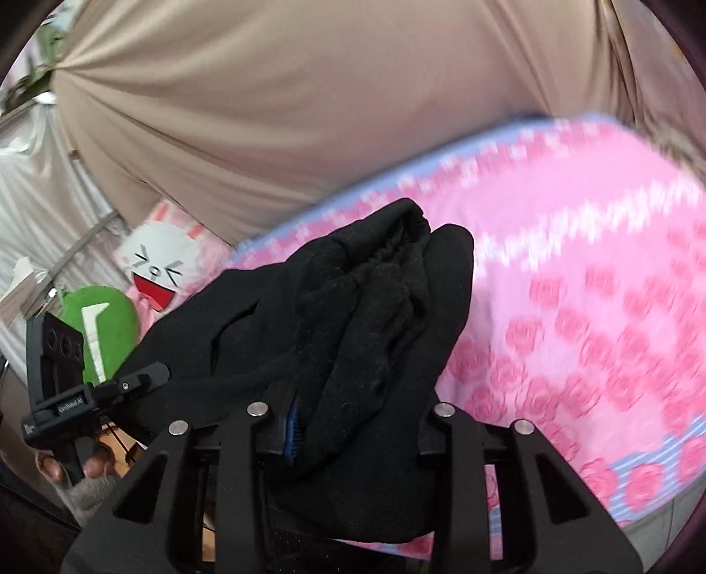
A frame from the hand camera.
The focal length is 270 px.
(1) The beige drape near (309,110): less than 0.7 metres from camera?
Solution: Yes
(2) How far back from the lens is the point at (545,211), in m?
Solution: 0.258 metres
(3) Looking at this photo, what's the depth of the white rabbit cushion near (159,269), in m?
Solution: 0.712 metres
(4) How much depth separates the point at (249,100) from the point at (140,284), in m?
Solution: 0.263 metres
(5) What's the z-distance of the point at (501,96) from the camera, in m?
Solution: 0.394 metres
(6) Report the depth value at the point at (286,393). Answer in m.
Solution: 0.092 metres
